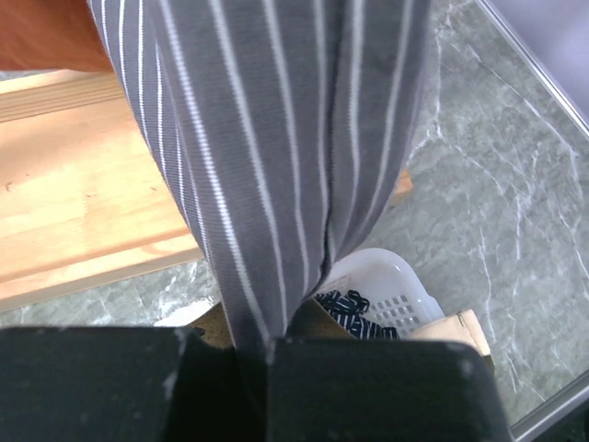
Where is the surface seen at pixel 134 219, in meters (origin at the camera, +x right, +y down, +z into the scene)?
(-0.179, -0.004, 0.406)

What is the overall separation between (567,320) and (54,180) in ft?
2.02

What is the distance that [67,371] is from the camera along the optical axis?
0.102ft

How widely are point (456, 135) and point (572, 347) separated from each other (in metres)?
0.28

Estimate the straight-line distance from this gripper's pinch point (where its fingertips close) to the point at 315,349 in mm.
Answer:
117

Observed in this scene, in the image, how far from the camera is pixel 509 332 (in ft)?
1.33

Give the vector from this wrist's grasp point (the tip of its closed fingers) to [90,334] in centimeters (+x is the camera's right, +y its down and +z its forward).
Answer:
(-1.3, -0.7, -11.6)

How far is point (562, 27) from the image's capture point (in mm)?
506

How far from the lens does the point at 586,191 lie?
18.19 inches

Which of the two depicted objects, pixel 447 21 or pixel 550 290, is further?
pixel 447 21

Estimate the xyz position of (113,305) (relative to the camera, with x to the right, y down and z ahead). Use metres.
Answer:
(-0.193, 0.088, 0.385)

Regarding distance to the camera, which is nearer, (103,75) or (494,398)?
(494,398)

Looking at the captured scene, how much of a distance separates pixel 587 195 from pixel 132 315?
22.64 inches

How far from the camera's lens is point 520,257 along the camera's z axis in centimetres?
43.1

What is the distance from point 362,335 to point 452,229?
18.7cm

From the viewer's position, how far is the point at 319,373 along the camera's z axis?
0.03 meters

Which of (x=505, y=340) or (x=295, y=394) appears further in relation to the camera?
(x=505, y=340)

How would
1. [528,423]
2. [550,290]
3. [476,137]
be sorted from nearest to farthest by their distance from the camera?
[528,423], [550,290], [476,137]

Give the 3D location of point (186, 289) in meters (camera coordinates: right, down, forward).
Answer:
(-0.117, 0.073, 0.395)

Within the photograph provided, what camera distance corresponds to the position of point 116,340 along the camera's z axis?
0.108ft

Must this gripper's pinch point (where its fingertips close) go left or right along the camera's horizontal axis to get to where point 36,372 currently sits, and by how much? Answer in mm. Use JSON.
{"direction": "left", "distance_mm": 17}

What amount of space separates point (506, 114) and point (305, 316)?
20.44 inches

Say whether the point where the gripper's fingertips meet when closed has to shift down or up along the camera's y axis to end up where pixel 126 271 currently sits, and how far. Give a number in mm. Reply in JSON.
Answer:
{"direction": "down", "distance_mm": 31}

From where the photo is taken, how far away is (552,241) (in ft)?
1.44

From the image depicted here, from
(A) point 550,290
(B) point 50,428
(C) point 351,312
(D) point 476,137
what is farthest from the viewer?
(D) point 476,137

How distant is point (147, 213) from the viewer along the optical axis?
0.41 meters

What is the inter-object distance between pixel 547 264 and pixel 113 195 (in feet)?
1.71
